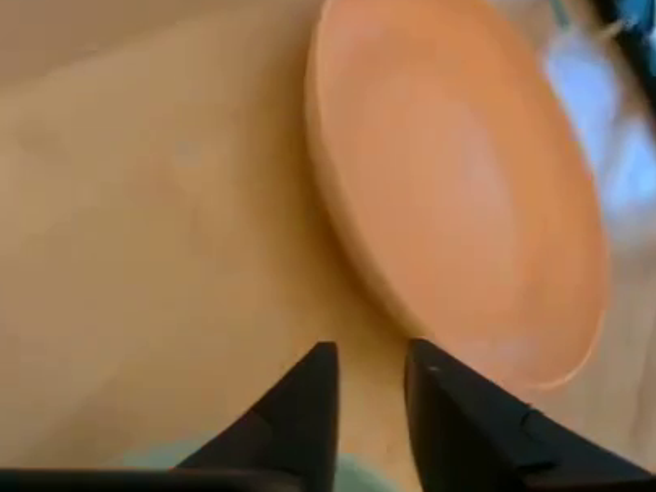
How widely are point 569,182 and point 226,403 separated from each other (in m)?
0.305

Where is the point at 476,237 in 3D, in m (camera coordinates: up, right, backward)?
(0.004, 0.087, -0.316)

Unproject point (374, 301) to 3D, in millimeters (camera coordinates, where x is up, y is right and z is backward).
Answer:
(-25, 21, -240)

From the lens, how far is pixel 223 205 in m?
0.204

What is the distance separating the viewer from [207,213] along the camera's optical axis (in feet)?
0.650

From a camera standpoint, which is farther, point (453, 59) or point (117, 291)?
point (453, 59)

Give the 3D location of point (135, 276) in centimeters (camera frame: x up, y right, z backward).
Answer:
(-1.0, -6.4, -17.2)

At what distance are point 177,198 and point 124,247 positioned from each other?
29 mm

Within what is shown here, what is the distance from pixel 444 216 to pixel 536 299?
0.088 m

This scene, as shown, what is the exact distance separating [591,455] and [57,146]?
0.170 m

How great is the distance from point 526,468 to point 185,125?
0.182 metres

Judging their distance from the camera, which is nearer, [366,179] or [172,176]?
[172,176]

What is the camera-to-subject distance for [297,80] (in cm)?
25.5

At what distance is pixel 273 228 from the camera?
8.57 inches

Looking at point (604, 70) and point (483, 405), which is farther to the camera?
point (604, 70)

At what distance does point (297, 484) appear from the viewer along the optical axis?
4.9 cm

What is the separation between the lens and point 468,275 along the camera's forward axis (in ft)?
0.977

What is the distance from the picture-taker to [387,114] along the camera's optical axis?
291 millimetres

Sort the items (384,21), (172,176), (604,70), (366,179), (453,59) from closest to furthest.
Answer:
1. (172,176)
2. (366,179)
3. (384,21)
4. (453,59)
5. (604,70)

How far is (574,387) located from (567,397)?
0.040ft

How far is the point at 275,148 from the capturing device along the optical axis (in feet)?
0.761

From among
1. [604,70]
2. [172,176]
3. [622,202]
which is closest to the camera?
[172,176]

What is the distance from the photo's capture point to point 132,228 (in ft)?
0.580
